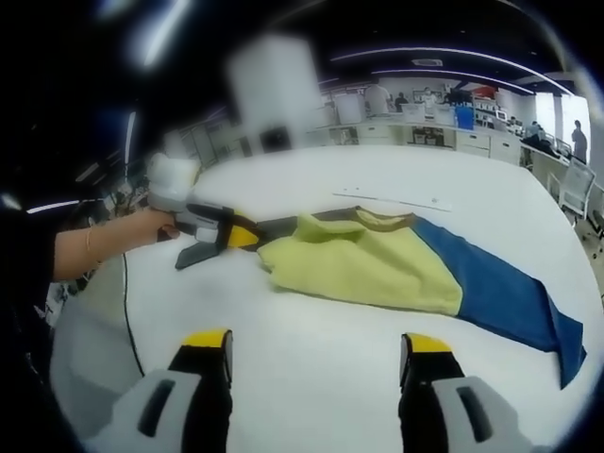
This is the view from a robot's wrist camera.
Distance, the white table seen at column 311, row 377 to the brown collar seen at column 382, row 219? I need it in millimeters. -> 297 mm
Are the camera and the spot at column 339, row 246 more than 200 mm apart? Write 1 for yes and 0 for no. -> 1
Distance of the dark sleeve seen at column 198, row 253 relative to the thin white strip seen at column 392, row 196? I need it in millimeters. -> 474 mm
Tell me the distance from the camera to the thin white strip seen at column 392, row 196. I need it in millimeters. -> 434 mm
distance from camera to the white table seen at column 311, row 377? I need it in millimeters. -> 170 mm
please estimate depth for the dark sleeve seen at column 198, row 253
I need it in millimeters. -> 413 mm
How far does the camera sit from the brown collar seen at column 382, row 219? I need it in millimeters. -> 363 mm
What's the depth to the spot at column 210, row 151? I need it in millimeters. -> 5316 mm
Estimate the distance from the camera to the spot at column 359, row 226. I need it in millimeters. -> 297 mm
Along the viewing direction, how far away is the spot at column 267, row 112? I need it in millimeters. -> 2422 mm
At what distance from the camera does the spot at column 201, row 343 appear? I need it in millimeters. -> 81 mm
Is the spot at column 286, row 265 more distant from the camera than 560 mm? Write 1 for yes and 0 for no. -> 0
